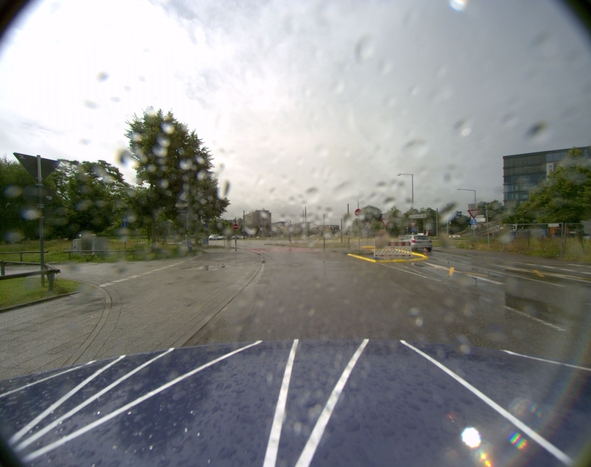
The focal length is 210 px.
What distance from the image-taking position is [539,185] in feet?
116

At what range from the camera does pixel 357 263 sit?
11575mm

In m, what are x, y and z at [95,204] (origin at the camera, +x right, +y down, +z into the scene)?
(-25.51, -3.91, 26.34)

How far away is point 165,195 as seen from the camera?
636 inches

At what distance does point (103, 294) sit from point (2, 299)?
2.02 m

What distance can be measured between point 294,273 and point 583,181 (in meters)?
47.8

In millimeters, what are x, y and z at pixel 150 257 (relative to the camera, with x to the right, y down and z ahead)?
(-10502, 1535, 14932)

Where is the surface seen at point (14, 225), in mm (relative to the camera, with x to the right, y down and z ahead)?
(-32151, -1151, 23597)

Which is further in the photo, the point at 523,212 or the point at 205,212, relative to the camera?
the point at 523,212

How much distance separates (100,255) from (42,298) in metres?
13.0

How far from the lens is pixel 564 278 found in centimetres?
740

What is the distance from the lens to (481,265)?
10323 millimetres

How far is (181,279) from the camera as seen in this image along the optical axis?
780 centimetres

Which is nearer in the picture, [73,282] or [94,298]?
[94,298]

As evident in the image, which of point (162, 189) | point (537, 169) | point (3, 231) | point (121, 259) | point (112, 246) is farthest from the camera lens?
point (537, 169)

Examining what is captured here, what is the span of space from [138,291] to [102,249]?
13734 mm

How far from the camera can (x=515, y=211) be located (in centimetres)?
6418

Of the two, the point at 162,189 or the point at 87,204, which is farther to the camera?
the point at 87,204

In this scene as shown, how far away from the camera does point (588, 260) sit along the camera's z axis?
33.3 feet

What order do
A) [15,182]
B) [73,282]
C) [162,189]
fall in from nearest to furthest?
[73,282] → [162,189] → [15,182]

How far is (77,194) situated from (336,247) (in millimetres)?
32831

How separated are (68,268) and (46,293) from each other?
329 inches

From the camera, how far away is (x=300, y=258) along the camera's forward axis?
14.4 m
